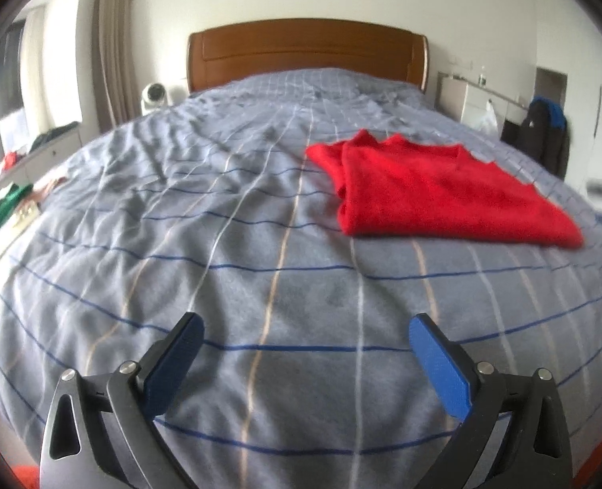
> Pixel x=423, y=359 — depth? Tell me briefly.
Measured from the camera, pixel x=423, y=359 is 3.3 in away.
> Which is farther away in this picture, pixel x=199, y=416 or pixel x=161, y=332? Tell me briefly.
Of pixel x=199, y=416 and pixel x=161, y=332, the one sitting further away is pixel x=161, y=332.
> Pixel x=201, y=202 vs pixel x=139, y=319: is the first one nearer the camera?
no
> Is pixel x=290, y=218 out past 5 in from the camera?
yes
